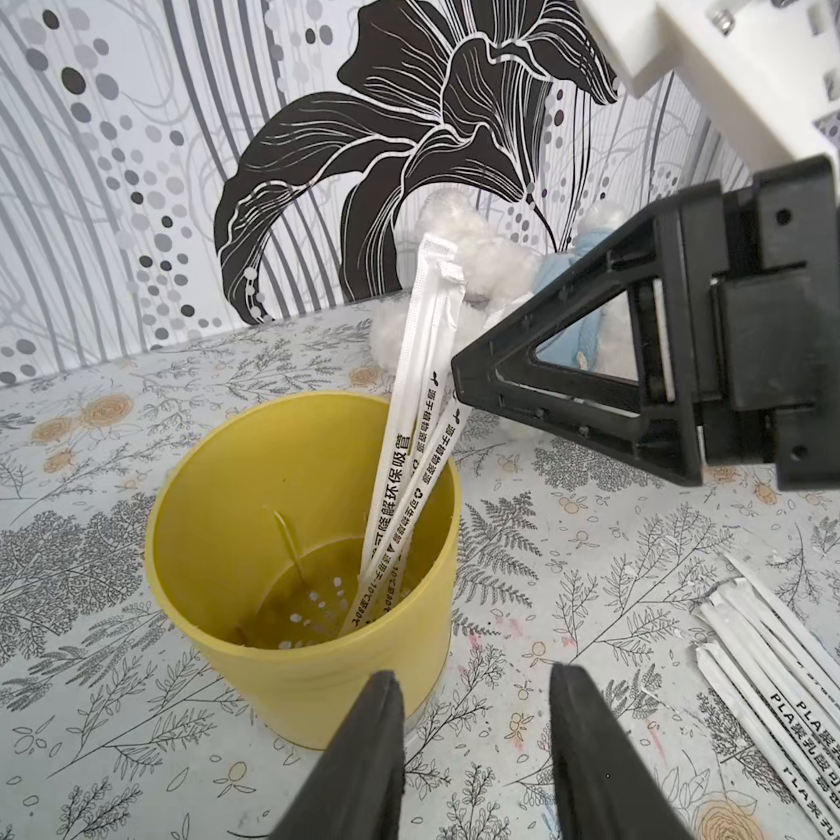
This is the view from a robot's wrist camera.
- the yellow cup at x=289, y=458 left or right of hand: Left.
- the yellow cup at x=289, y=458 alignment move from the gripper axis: 9 centimetres to the left, then 4 centimetres down.
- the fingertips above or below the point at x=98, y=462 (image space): Below.
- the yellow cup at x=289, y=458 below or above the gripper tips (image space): Above.
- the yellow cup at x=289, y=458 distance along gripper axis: 14 centimetres.
